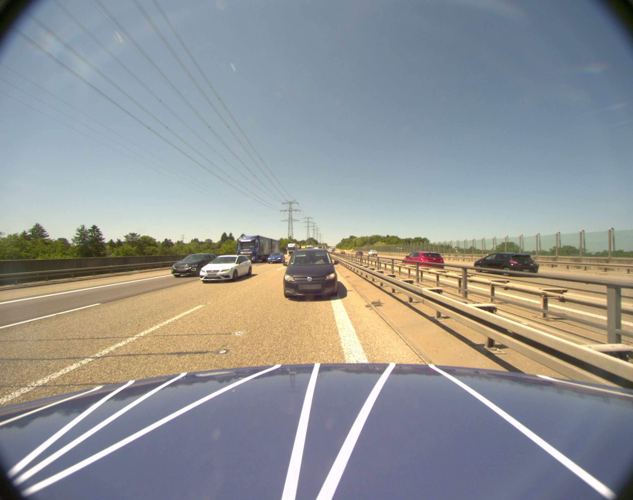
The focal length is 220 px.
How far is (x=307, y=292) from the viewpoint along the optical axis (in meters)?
6.68

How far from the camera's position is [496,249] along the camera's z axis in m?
30.1

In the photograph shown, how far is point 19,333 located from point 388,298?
9272 mm

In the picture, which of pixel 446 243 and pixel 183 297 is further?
pixel 446 243

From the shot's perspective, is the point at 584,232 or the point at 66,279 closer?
the point at 66,279

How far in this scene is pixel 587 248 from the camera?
66.0 feet

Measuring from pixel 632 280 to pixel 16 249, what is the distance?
131842 mm

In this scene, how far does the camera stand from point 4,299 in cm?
920

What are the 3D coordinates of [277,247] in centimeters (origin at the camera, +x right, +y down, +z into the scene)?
(-812, -93, 4472)

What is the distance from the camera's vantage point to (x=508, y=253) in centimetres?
2814

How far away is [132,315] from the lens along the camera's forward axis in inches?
247

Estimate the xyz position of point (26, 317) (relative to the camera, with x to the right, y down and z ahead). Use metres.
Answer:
(-8.12, 1.83, 6.21)

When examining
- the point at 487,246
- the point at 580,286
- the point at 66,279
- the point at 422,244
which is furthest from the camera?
the point at 422,244

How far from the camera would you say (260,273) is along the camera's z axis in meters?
16.8

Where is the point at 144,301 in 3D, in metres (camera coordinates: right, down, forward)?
(-6.32, 1.78, 8.10)

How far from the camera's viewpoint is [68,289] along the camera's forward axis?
11.5 m

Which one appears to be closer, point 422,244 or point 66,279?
point 66,279

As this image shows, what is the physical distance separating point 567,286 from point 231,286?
54.4 feet

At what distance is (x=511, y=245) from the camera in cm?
2805

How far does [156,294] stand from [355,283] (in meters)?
8.63

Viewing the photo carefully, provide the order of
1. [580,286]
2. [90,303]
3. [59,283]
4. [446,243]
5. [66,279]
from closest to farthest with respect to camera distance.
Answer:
[90,303] → [580,286] → [59,283] → [66,279] → [446,243]

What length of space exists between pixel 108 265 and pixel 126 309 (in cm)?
1517

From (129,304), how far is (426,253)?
171 feet
